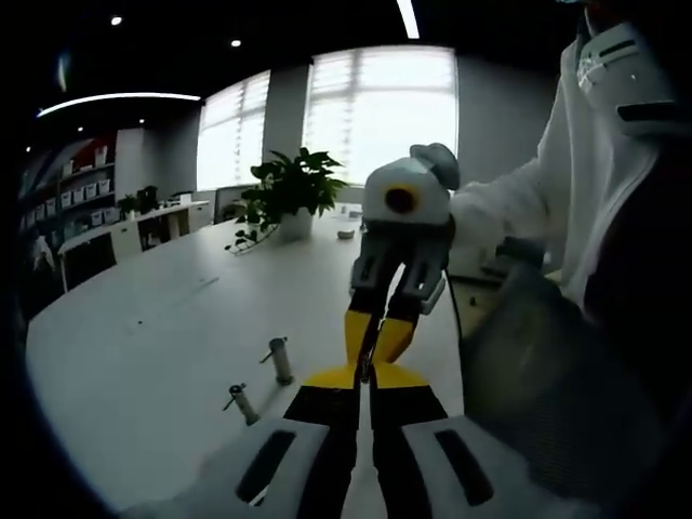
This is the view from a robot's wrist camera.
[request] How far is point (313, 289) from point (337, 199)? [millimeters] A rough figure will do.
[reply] 2212
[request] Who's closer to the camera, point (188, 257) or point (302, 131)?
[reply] point (188, 257)
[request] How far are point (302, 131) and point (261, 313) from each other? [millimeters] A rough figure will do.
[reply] 2657
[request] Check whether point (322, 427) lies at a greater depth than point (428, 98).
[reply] Nope.
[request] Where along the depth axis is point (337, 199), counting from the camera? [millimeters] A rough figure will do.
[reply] 2563
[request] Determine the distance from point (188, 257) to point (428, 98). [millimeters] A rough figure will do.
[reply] 2560
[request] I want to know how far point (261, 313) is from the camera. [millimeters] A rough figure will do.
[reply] 403
